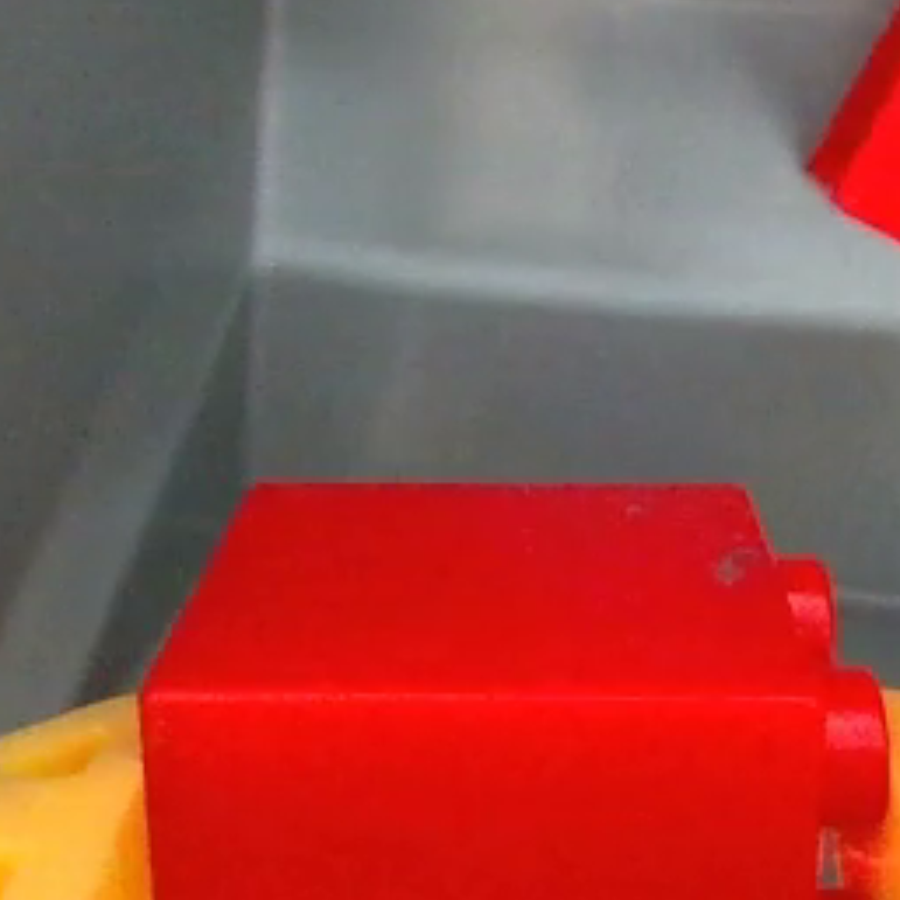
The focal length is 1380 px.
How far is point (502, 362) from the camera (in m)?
0.162
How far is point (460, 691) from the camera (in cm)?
7.6
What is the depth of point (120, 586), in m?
0.128
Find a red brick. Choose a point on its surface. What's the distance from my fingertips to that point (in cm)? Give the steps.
Where the fingertips would meet: pixel (516, 778), depth ≈ 9.3 cm
Red brick: pixel (499, 786), depth ≈ 7.7 cm
Forward = object depth − fingertip depth = 7.7 − 9.3 = -1.6 cm
Right of the fingertips ≈ -0.1 cm
Down from the fingertips ≈ -0.6 cm
Total distance = √(forward² + right² + down²) = √((-1.6)² + (-0.1)² + (-0.6)²) = 1.7 cm
